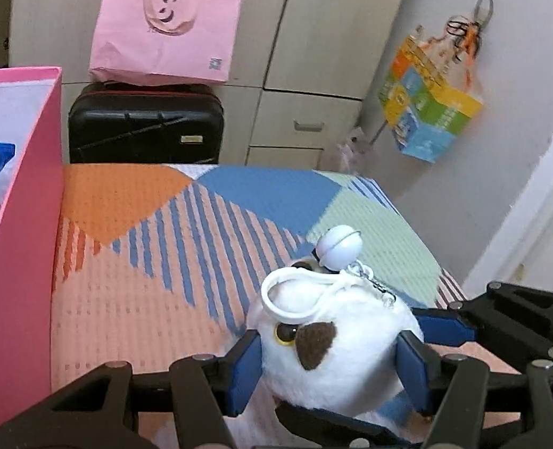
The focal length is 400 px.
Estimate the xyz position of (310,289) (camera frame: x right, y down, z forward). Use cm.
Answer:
(1.2, 2.4, 14.8)

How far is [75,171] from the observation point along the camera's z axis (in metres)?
0.346

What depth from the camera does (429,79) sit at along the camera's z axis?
30.68 inches

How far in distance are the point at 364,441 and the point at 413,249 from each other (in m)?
0.279

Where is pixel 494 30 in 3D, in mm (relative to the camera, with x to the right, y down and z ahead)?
(467, -443, 711)

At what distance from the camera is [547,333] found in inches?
5.50

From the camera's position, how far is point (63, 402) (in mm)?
76

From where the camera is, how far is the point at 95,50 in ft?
2.381

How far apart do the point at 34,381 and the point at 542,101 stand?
0.830 meters

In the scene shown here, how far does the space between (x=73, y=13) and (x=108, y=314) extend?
852 mm

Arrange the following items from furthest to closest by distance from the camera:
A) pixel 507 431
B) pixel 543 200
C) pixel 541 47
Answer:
pixel 543 200 > pixel 541 47 > pixel 507 431

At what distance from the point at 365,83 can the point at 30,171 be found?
1.145 metres

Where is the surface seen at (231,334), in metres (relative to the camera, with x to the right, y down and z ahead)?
(-0.030, 0.070, 0.248)

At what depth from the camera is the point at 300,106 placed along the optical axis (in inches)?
45.47

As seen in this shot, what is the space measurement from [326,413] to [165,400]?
70 mm

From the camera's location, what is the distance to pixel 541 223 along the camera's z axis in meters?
0.724

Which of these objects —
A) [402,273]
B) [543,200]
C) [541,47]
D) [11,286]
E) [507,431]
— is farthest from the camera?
[543,200]

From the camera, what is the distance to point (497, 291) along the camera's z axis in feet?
0.584

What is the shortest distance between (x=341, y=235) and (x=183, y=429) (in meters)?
0.101

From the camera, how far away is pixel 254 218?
350 mm

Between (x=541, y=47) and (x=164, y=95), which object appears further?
(x=164, y=95)

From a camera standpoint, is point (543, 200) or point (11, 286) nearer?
point (11, 286)

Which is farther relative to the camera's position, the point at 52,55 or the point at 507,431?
the point at 52,55
